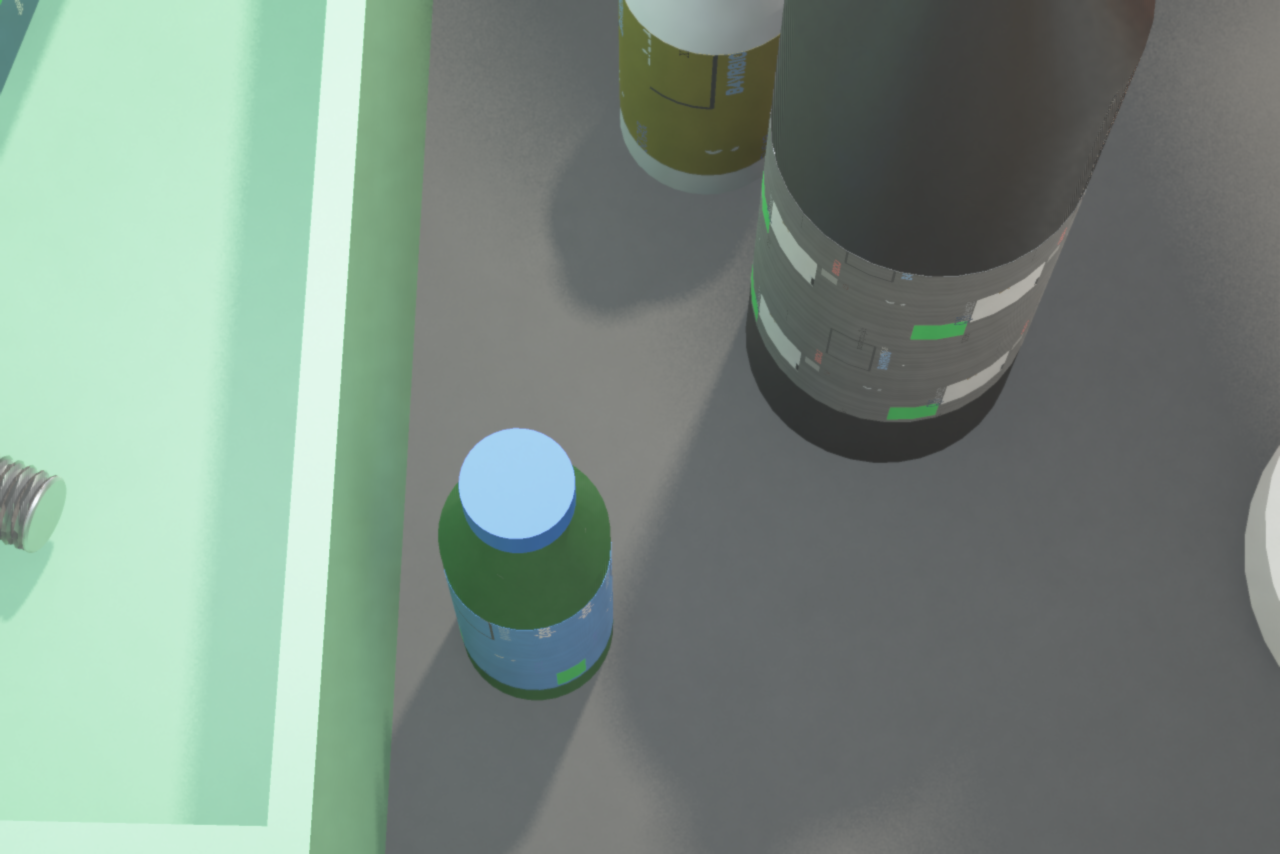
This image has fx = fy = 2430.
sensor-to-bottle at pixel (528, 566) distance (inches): 25.4
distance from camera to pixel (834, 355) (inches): 28.0
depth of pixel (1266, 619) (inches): 29.7
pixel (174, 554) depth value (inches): 30.4
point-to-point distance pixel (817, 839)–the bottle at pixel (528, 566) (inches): 6.2
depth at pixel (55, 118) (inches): 32.4
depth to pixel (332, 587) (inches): 23.9
